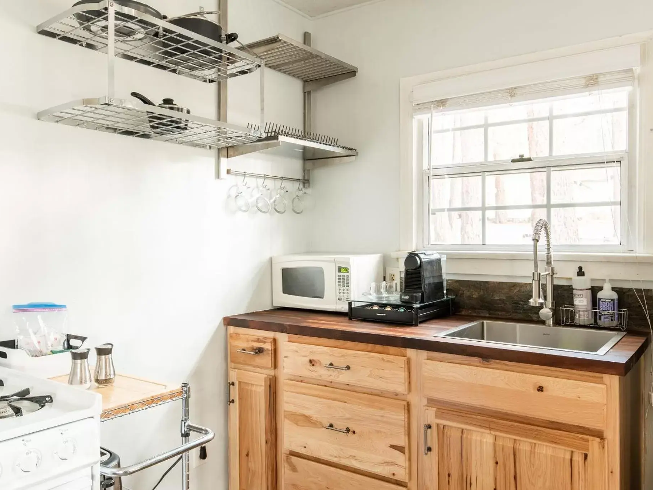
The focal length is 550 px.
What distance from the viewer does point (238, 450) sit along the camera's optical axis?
2557 mm

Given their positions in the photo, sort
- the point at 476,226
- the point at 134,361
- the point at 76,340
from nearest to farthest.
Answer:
the point at 76,340
the point at 134,361
the point at 476,226

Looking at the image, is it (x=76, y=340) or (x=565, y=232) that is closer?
(x=76, y=340)

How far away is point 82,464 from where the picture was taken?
4.39ft

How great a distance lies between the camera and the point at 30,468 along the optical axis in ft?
4.01

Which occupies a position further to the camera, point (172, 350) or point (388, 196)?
point (388, 196)

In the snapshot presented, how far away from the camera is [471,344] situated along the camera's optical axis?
6.37ft

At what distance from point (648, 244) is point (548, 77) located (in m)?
0.83

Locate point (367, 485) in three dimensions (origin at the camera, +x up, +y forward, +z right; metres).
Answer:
(-0.96, 2.19, 0.16)

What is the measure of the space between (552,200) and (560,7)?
2.78ft

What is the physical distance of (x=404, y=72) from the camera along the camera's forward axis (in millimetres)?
2859

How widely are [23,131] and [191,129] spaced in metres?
0.60

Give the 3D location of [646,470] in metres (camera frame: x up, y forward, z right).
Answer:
(-0.91, 2.24, 1.29)

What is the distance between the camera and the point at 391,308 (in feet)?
7.93

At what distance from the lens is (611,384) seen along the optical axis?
1.70 meters

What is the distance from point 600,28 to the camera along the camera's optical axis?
2348mm

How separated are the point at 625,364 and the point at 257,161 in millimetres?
1868

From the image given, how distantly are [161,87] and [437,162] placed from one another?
55.5 inches

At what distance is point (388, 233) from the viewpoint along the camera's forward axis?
2.92m

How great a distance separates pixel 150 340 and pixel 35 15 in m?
1.31

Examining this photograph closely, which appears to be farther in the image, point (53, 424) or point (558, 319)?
point (558, 319)

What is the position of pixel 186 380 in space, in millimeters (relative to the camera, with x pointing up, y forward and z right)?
(-612, 2452, -632)

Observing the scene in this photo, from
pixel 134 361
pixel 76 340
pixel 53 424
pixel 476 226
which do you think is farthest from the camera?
pixel 476 226
